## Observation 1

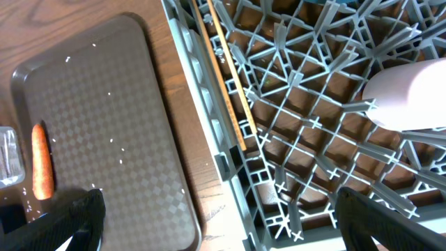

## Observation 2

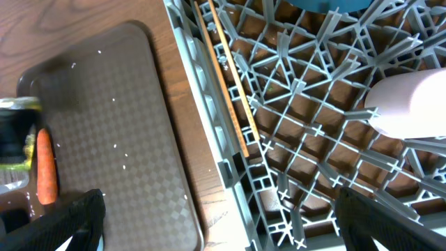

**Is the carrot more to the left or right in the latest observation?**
left

